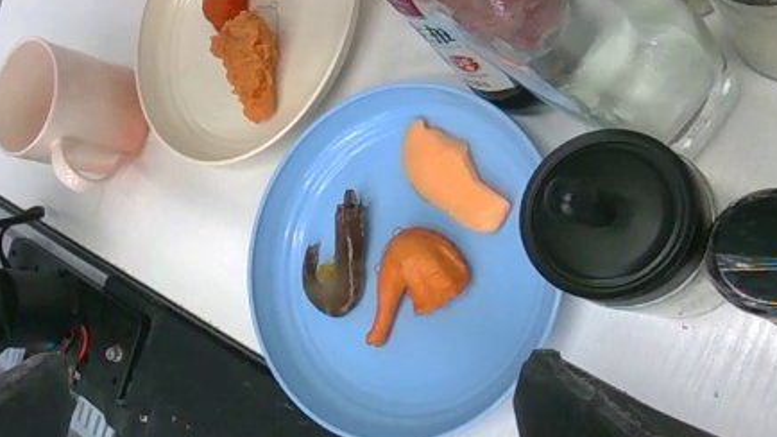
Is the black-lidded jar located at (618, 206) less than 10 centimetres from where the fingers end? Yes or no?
No
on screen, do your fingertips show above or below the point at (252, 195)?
The fingertips appear below the point at (252, 195) in the photo.
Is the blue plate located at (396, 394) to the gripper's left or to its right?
Going by the photo, right.
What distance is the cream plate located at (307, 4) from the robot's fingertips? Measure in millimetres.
It's 406 millimetres.
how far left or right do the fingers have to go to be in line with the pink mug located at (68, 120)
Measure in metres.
My estimate is 0.162 metres to the left.
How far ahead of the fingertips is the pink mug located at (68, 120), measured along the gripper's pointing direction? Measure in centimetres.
Around 34.6 centimetres forward.
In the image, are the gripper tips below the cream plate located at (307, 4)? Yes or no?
Yes.
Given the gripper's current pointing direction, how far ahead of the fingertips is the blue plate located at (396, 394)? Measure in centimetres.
Something like 14.2 centimetres.
